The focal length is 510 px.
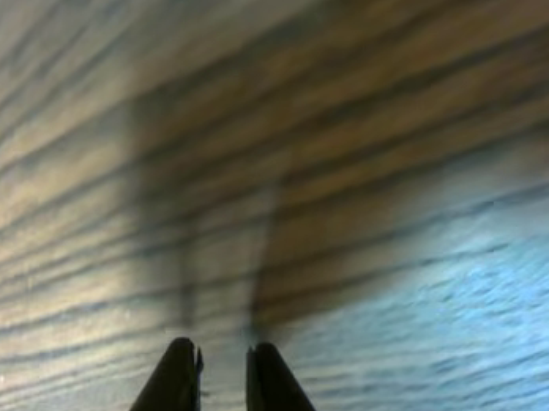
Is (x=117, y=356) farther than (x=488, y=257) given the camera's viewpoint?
Yes

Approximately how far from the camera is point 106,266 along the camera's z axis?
101mm

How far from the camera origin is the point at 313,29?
0.068 metres

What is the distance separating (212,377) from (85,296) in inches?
1.28

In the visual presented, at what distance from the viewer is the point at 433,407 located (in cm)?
10.3

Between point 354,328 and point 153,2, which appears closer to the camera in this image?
point 153,2

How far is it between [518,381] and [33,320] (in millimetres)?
101

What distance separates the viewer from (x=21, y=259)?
0.345ft

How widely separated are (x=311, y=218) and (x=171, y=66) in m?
0.033

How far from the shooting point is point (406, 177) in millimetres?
77

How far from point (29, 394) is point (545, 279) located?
0.125 metres

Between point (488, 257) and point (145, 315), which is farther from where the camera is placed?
point (145, 315)

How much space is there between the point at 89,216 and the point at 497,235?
7.0cm

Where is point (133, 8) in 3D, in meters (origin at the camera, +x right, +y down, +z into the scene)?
(-0.020, -0.028, 0.071)

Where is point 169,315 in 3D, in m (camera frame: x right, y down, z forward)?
(-0.022, 0.023, 0.105)

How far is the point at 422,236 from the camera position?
0.082m

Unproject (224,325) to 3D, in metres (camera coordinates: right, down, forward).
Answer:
(-0.010, 0.024, 0.103)

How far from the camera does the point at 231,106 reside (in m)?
0.076

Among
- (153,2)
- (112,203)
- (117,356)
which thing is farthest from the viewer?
(117,356)

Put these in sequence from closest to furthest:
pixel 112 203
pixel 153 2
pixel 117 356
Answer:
pixel 153 2
pixel 112 203
pixel 117 356

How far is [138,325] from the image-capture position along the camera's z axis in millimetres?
109

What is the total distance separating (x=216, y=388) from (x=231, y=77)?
0.072 metres

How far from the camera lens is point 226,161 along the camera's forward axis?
0.268ft
